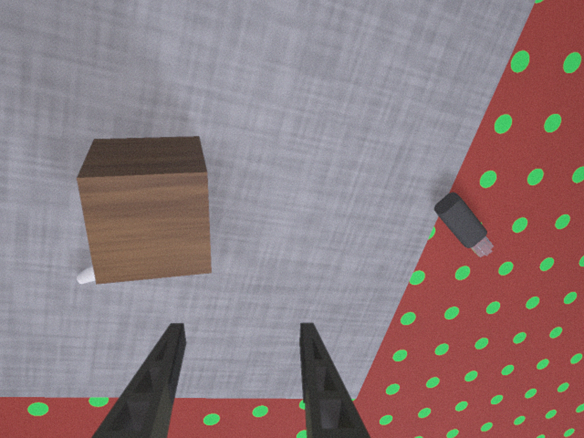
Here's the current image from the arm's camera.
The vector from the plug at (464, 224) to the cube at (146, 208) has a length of 19.7 centimeters.
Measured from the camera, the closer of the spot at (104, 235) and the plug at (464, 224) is the spot at (104, 235).
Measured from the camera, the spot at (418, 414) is 39.2 centimeters away.
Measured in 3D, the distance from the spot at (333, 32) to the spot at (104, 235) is 14.6 centimeters.
